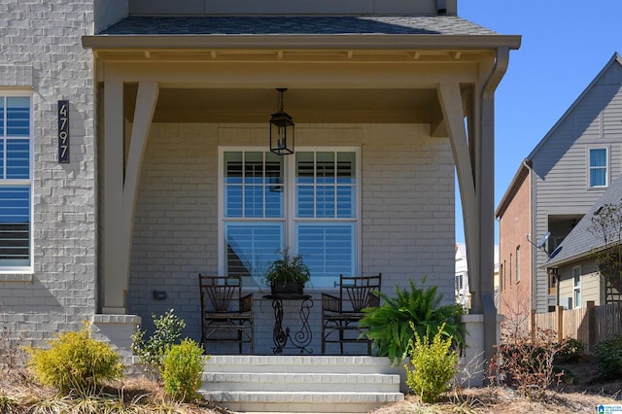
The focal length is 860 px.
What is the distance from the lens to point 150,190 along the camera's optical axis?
35.1ft

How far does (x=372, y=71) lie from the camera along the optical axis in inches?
349

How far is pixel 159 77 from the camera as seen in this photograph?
875 centimetres

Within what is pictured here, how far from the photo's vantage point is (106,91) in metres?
8.68

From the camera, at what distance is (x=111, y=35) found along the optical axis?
27.5ft

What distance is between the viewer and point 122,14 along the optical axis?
10055mm

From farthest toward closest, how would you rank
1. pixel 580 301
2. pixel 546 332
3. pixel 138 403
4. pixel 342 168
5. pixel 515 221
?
1. pixel 515 221
2. pixel 580 301
3. pixel 342 168
4. pixel 546 332
5. pixel 138 403

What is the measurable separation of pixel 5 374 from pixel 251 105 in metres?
4.39

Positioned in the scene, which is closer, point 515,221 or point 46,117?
point 46,117

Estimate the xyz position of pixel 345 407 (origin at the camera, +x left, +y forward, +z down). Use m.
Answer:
(-0.32, 8.05, 1.87)

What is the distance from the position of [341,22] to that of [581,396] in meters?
4.70

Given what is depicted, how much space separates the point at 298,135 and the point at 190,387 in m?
4.14

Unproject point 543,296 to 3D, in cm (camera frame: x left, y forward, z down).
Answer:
(-627, 2323, 242)

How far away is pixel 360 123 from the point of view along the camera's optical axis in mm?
10797

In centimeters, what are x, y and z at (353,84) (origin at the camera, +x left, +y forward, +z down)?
(-44, 890, -127)

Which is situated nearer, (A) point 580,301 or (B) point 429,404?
(B) point 429,404

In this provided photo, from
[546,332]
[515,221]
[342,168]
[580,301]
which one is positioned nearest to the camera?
[546,332]

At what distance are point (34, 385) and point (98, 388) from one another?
2.03ft

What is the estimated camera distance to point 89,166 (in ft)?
28.0

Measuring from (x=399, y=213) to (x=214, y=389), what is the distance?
3.62m

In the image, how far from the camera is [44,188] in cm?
855

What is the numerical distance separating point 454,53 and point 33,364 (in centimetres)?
500

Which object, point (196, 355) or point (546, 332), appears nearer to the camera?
point (196, 355)
